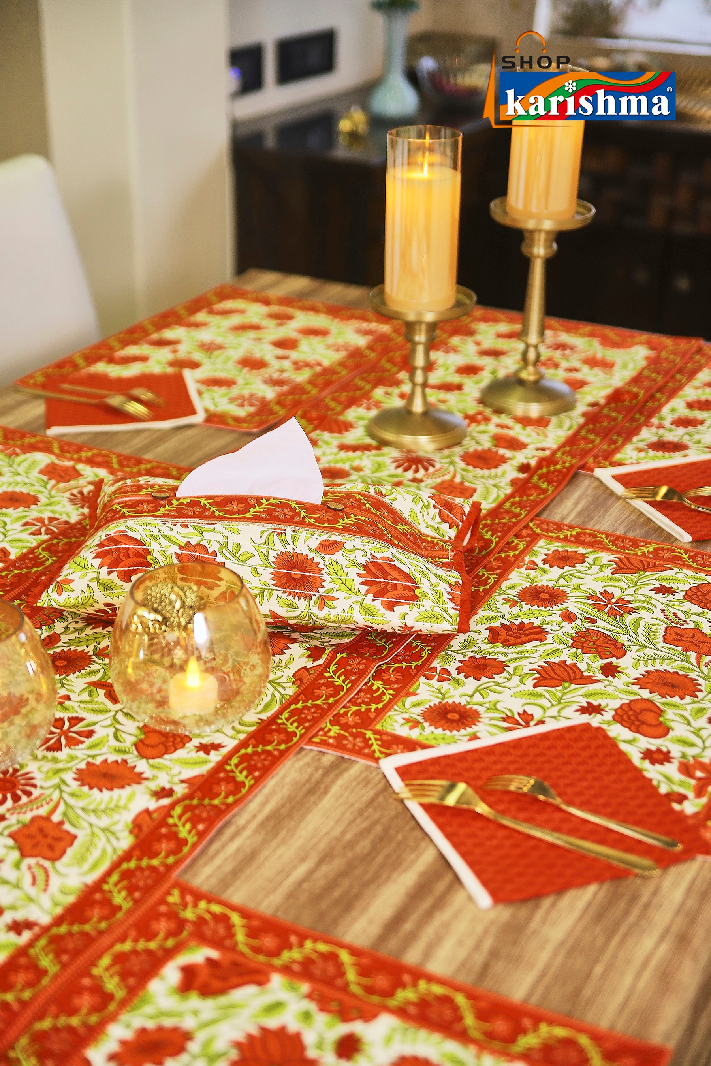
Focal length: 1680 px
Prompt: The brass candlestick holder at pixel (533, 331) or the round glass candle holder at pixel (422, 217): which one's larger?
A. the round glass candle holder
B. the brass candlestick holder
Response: B. the brass candlestick holder

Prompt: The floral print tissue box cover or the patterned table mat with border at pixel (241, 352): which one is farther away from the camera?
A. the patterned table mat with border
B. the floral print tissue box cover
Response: A. the patterned table mat with border

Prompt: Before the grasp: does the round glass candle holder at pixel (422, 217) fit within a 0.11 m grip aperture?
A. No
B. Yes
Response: B. Yes

